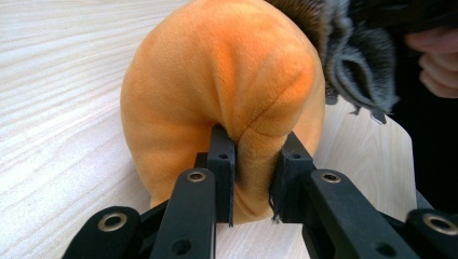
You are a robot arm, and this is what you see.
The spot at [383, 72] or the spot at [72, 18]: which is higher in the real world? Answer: The spot at [383, 72].
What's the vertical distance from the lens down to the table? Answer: About 15.0 cm.
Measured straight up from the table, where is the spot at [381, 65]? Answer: About 10.8 cm.
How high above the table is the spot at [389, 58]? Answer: About 11.3 cm.
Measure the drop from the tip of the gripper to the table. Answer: About 7.2 cm.
